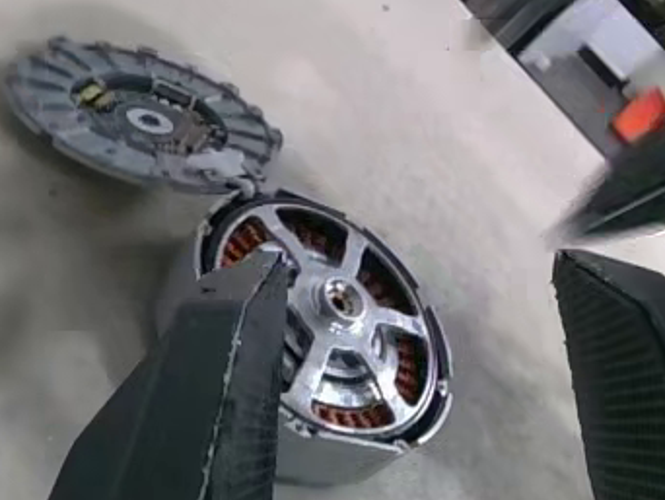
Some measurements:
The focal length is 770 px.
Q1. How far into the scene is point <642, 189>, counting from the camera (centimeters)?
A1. 13.5 cm

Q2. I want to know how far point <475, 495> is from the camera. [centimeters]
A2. 24.5 cm

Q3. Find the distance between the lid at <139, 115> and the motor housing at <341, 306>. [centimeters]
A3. 8.5 cm

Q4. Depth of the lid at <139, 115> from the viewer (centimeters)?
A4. 23.4 cm

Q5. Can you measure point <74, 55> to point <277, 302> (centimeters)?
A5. 16.9 cm

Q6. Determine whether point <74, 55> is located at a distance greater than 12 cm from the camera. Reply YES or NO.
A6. YES

